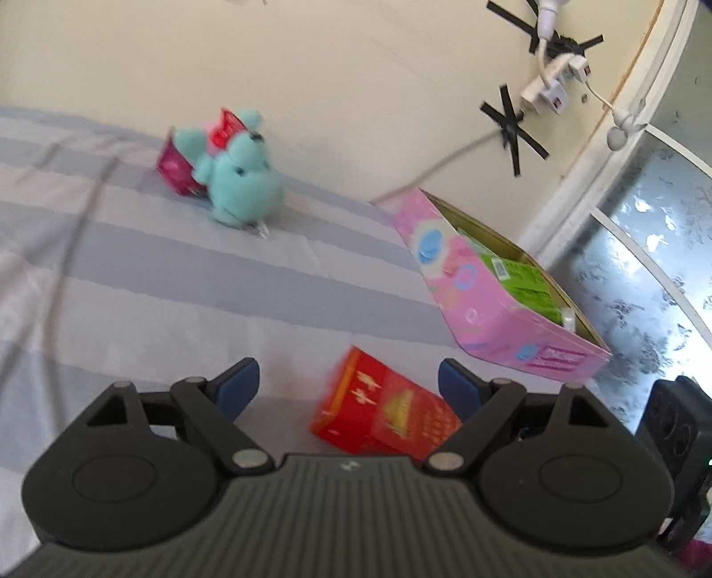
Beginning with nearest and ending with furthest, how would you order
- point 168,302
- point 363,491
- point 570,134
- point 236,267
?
point 363,491 < point 168,302 < point 236,267 < point 570,134

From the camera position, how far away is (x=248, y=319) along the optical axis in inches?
8.03

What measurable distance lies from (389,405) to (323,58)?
0.41 metres

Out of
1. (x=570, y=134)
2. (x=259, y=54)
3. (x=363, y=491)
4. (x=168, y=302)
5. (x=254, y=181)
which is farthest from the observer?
(x=570, y=134)

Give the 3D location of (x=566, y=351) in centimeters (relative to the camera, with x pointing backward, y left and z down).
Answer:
(-33.0, -26.1, 7.9)

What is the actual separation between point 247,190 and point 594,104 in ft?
2.51

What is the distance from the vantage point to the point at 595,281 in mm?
595

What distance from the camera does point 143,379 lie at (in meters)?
0.13

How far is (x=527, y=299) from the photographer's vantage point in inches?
14.12

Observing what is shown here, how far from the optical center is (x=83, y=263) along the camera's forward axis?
6.24 inches

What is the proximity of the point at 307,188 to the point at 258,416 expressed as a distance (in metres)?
0.36

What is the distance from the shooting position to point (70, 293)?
0.14 m

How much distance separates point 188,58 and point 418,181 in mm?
411

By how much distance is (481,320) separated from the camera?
0.969ft

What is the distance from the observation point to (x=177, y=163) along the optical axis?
0.27m

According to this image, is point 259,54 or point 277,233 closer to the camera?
point 277,233

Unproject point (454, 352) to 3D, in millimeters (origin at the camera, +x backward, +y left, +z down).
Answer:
(-296, -100, 63)

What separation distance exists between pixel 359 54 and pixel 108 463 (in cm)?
48.0

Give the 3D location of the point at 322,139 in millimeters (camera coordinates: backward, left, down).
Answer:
(-445, 37, -210)

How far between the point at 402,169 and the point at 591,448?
518 mm

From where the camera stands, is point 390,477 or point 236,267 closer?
point 390,477

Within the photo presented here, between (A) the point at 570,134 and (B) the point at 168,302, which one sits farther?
(A) the point at 570,134

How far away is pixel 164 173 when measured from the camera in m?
0.28
